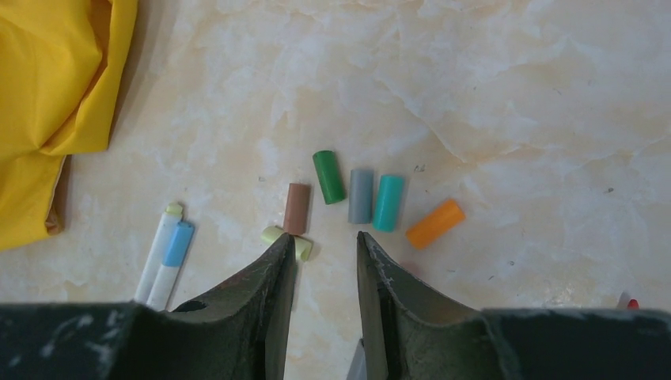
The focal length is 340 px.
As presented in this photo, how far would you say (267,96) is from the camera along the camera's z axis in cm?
22.4

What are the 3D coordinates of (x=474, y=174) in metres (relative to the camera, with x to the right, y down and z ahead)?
(0.072, -0.009, 0.177)

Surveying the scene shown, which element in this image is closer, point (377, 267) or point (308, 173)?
point (377, 267)

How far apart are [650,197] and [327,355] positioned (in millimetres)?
179

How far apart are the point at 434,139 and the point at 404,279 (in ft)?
0.36

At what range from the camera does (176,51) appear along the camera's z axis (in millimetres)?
254

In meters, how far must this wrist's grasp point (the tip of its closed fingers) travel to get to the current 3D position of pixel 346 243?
0.05

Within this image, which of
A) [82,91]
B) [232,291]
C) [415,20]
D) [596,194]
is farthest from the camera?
[82,91]

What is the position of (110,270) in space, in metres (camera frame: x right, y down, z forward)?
(-0.179, 0.062, 0.268)

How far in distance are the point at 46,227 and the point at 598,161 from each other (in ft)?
1.24

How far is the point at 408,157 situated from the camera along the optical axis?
189 mm

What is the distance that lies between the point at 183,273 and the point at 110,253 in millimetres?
77

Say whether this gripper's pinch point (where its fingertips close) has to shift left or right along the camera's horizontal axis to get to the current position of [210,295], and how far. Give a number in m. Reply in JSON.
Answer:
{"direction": "left", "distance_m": 0.026}

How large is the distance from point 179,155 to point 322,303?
0.15 meters

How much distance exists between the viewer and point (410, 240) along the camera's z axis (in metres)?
0.18

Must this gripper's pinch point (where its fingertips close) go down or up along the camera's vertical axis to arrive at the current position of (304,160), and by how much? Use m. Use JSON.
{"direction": "up", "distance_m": 0.040}

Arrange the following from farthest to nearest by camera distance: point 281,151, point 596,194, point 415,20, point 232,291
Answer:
point 281,151 → point 415,20 → point 596,194 → point 232,291

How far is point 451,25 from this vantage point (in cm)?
18.4

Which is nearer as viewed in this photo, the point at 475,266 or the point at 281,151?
the point at 475,266

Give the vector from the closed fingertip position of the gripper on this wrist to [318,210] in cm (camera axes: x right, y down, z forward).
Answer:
(-0.6, -0.9, 5.8)

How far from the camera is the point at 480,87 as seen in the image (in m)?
0.18

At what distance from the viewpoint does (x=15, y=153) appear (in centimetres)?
26.0

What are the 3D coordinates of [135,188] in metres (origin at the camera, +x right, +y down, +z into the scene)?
(-0.155, -0.003, 0.262)

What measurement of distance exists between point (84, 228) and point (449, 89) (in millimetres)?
300

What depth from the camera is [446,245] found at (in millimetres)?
180

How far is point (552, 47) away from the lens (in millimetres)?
166

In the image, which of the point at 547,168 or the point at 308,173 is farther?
the point at 308,173
